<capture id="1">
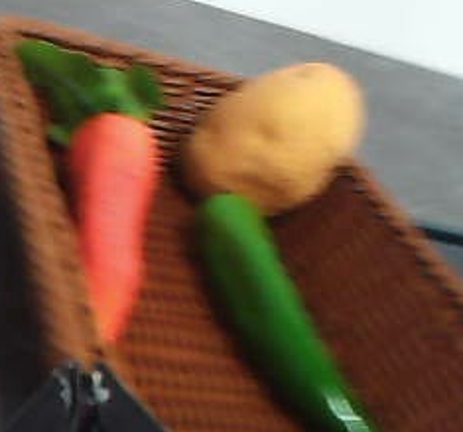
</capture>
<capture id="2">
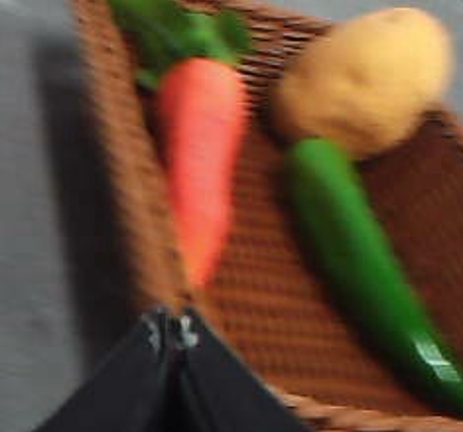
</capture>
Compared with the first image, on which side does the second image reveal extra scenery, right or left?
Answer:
left
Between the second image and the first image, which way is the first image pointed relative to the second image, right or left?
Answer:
right
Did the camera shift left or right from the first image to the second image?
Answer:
left
